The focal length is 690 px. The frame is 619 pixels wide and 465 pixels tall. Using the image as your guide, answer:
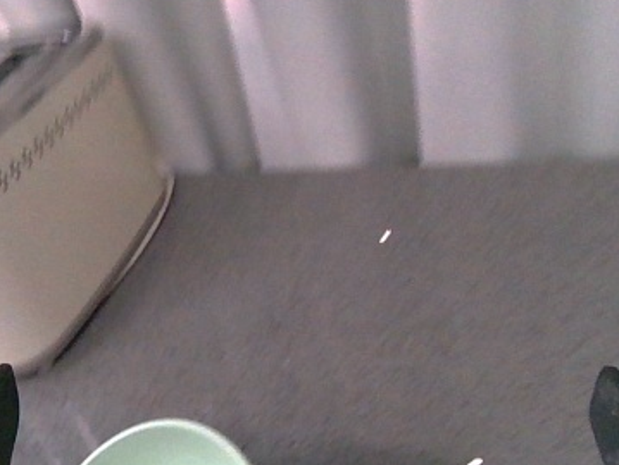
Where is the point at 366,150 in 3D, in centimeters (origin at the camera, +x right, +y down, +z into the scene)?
(4.8, -7.1, 60.2)

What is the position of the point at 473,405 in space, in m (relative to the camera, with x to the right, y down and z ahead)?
(0.098, 0.105, 0.428)

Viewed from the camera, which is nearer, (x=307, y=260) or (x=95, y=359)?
(x=95, y=359)

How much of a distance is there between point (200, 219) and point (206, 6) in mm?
206

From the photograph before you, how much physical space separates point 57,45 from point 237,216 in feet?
0.734

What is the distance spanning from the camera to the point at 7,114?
481mm

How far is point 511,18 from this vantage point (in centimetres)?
50.7

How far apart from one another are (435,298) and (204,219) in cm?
24.9

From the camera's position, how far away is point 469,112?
1.809 ft

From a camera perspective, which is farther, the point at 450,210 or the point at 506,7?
the point at 450,210

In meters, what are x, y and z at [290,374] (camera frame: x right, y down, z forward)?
(-0.014, 0.098, 0.478)

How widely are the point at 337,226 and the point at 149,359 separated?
20.2cm

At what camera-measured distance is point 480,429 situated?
0.411 metres

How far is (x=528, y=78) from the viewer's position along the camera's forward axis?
52.9 cm

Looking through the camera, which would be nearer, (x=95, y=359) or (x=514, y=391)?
(x=514, y=391)

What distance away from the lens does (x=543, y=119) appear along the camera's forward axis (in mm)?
544

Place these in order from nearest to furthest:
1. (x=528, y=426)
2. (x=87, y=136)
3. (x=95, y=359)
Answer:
(x=528, y=426)
(x=95, y=359)
(x=87, y=136)

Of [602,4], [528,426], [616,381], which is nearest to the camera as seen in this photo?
[616,381]

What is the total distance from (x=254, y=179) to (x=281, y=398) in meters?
0.298

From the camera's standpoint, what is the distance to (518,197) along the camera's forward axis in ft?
1.961

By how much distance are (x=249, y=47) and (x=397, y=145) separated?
0.498 ft

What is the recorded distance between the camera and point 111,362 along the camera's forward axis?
0.517 meters

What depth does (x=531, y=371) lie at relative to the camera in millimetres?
444
